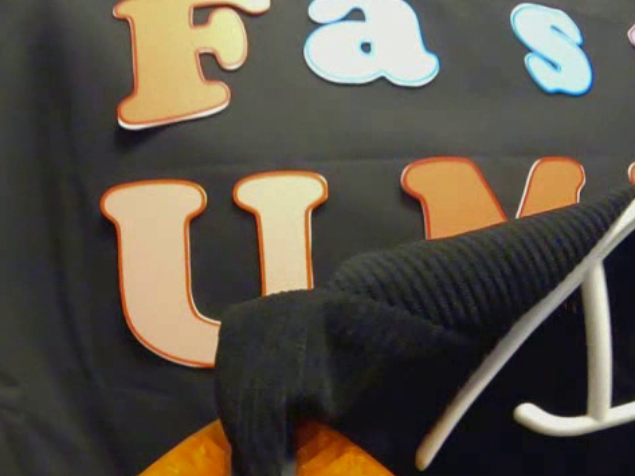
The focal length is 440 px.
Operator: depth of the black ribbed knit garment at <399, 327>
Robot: Depth: 12.7 centimeters.
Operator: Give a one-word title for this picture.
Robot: Lettering
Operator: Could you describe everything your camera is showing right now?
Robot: A dark fabric backdrop carries rows of decorative letters in orange, peach and pale blue. In front of it is a bunched piece of black ribbed cloth, with a white hanger-like frame at the right. Something shiny and orange pokes in at the bottom edge.
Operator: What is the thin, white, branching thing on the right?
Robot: Probably a white clothes hanger
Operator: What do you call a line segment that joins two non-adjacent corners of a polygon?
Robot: It is called a diagonal.
